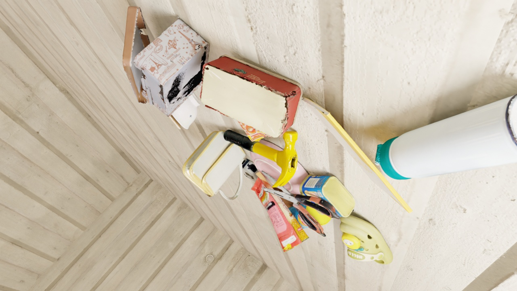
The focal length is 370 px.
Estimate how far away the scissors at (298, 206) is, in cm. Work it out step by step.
Edge pixels: (265, 187), (325, 236)
Real span parallel to the image plane ≈ 17.8 cm
Span in the image = √((325 - 265)² + (236 - 187)²) = 77 px
Depth = focal length · real span / span in the image = 370 · 17.8 / 77 = 85.5 cm
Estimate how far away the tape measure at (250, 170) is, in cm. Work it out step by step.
Edge pixels: (244, 159), (255, 180)
Real span parallel to the image plane ≈ 7.0 cm
Span in the image = √((255 - 244)² + (180 - 159)²) = 24 px
Depth = focal length · real span / span in the image = 370 · 7.0 / 24 = 107.9 cm
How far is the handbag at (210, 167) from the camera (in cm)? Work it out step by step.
Edge pixels: (224, 131), (186, 177)
Real span parallel to the image plane ≈ 16.8 cm
Span in the image = √((224 - 186)² + (177 - 131)²) = 60 px
Depth = focal length · real span / span in the image = 370 · 16.8 / 60 = 103.6 cm
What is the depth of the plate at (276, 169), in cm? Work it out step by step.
Edge pixels: (249, 152), (300, 186)
Real span parallel to the image plane ≈ 15.5 cm
Span in the image = √((300 - 249)² + (186 - 152)²) = 61 px
Depth = focal length · real span / span in the image = 370 · 15.5 / 61 = 94.0 cm
